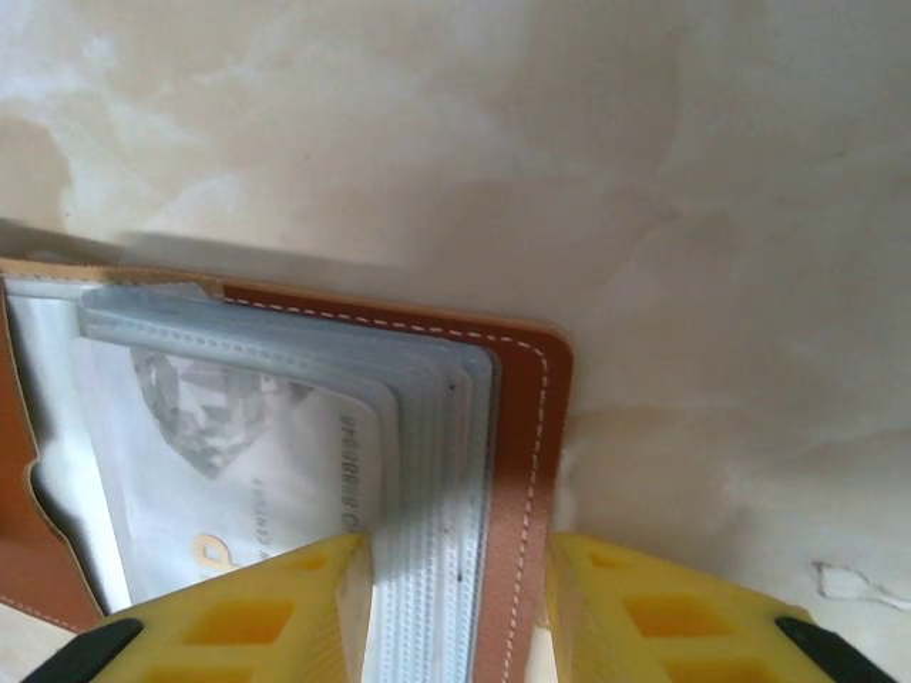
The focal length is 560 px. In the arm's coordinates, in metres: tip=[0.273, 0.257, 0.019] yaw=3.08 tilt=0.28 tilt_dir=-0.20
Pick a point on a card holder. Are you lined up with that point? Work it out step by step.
Card holder: pixel (525, 429)
Where the gripper would land: (464, 544)
Offset right in the image ≈ 0.009 m
Offset up in the image ≈ 0.022 m
Image right, in the arm's axes = (cos(yaw), sin(yaw)) = (cos(3.08), sin(3.08)) = (-0.998, 0.062)
Image up, in the arm's axes = (-sin(yaw), cos(yaw)) = (-0.062, -0.998)
Move = offset right * image right + offset up * image up = 0.009 * (-0.998, 0.062) + 0.022 * (-0.062, -0.998) = (-0.010, -0.021) m
Goal = tip + move = (0.273, 0.257) + (-0.010, -0.021) = (0.263, 0.236) m
Distance to move = sqrt((-0.010)^2 + (-0.021)^2) = 0.023 m
Lined up (within 0.02 m)? 0.023 >= 0.02, so no
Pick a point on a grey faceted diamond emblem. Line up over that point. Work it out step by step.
Grey faceted diamond emblem: pixel (215, 406)
Where the gripper would land: (464, 544)
Offset right in the image ≈ -0.039 m
Offset up in the image ≈ 0.026 m
Image right, in the arm's axes = (cos(yaw), sin(yaw)) = (cos(3.08), sin(3.08)) = (-0.998, 0.062)
Image up, in the arm's axes = (-sin(yaw), cos(yaw)) = (-0.062, -0.998)
Move = offset right * image right + offset up * image up = -0.039 * (-0.998, 0.062) + 0.026 * (-0.062, -0.998) = (0.037, -0.028) m
Goal = tip + move = (0.273, 0.257) + (0.037, -0.028) = (0.310, 0.229) m
Distance to move = sqrt(0.037^2 + (-0.028)^2) = 0.046 m
Lined up to begin with (within 0.02 m)? 0.046 >= 0.02, so no
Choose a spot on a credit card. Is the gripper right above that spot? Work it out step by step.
Credit card: pixel (244, 471)
Where the gripper would land: (464, 544)
Offset right in the image ≈ -0.036 m
Offset up in the image ≈ 0.014 m
Image right, in the arm's axes = (cos(yaw), sin(yaw)) = (cos(3.08), sin(3.08)) = (-0.998, 0.062)
Image up, in the arm's axes = (-sin(yaw), cos(yaw)) = (-0.062, -0.998)
Move = offset right * image right + offset up * image up = -0.036 * (-0.998, 0.062) + 0.014 * (-0.062, -0.998) = (0.035, -0.016) m
Goal = tip + move = (0.273, 0.257) + (0.035, -0.016) = (0.308, 0.241) m
Distance to move = sqrt(0.035^2 + (-0.016)^2) = 0.038 m
Lined up (within 0.02 m)? 0.038 >= 0.02, so no
